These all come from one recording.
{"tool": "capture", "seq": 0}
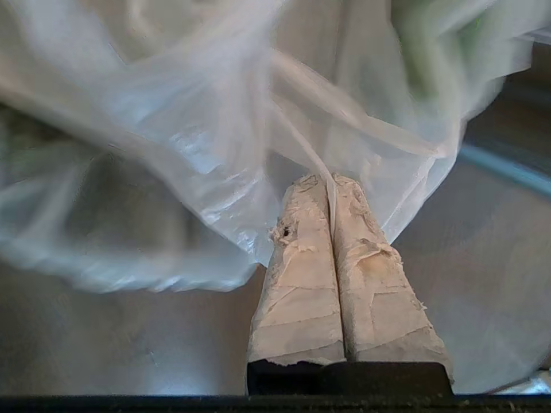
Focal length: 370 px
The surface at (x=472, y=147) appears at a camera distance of 50 centimetres.
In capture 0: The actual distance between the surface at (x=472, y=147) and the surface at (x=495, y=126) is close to 5 centimetres.
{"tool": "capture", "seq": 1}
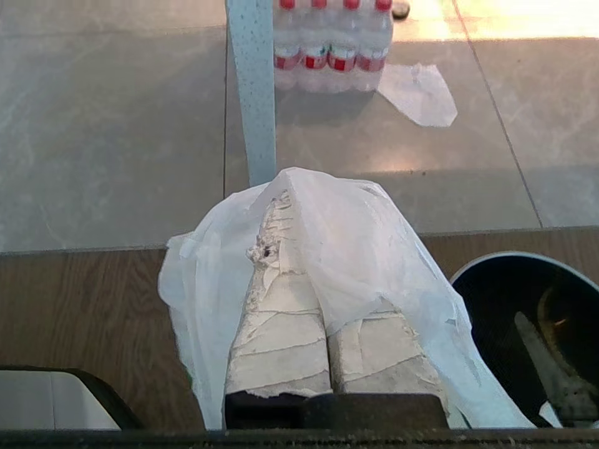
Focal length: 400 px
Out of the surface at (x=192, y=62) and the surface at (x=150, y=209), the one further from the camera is the surface at (x=192, y=62).
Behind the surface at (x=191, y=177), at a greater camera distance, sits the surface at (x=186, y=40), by 19 centimetres.
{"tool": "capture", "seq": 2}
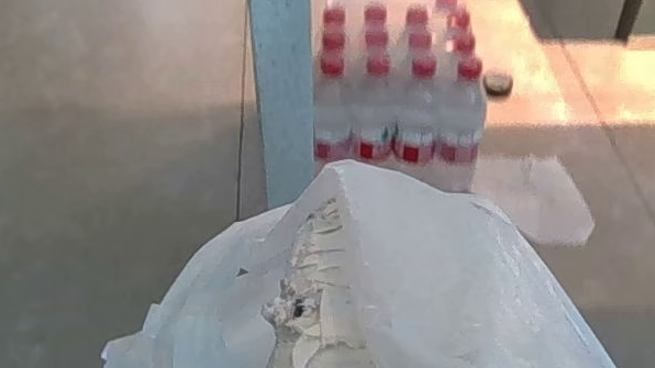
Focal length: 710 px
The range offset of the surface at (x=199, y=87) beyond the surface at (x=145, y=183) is 19 centimetres.
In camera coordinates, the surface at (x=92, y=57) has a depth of 137 centimetres.
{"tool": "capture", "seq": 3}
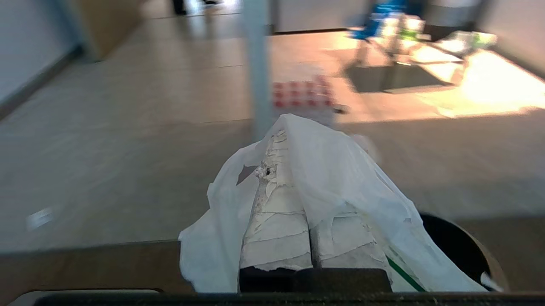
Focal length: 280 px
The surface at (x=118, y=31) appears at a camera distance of 212 centimetres.
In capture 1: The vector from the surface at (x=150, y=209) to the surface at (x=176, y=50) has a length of 46 centimetres.
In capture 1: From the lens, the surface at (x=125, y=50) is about 98 centimetres away.
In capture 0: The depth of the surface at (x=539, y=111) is 41 centimetres.
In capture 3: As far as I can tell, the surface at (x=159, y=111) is 137 centimetres from the camera.
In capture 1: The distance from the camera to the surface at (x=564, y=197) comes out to 85 centimetres.
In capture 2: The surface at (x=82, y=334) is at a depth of 88 centimetres.
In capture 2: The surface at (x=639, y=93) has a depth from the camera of 132 centimetres.
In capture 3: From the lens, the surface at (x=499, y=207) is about 90 centimetres away.
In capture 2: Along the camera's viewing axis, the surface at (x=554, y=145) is 119 centimetres out.
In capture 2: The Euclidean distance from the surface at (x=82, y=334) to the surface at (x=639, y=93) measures 104 centimetres.
